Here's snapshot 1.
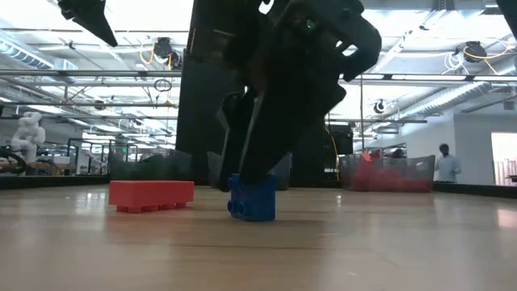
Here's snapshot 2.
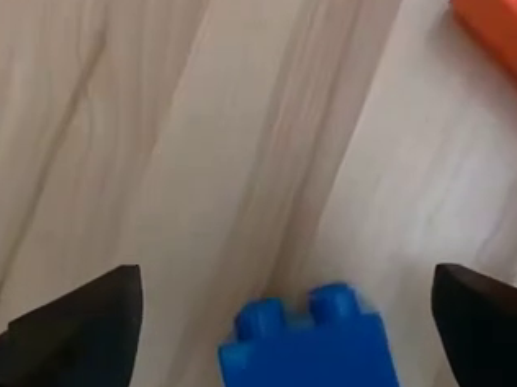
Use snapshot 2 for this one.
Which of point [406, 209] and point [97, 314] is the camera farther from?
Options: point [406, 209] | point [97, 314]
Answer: point [406, 209]
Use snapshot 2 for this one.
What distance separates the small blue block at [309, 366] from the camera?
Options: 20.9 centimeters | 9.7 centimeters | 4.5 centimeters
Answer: 9.7 centimeters
